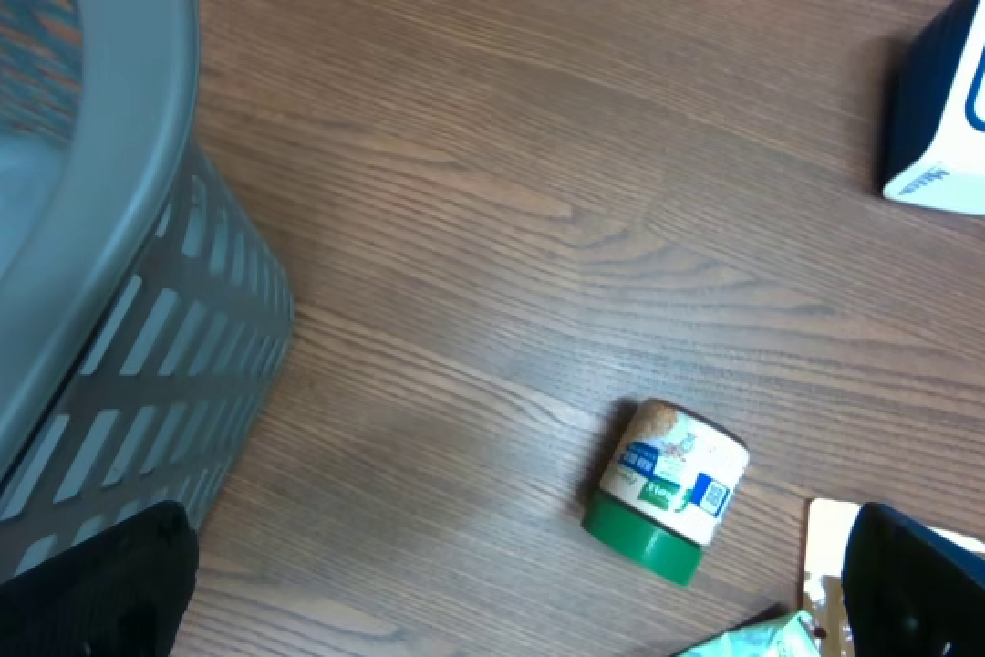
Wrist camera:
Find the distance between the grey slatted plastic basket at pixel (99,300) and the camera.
0.099 m

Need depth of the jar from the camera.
0.307 m

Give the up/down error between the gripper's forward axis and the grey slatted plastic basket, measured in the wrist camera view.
up by 0.033 m

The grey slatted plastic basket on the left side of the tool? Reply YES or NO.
YES

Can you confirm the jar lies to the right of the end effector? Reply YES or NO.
YES

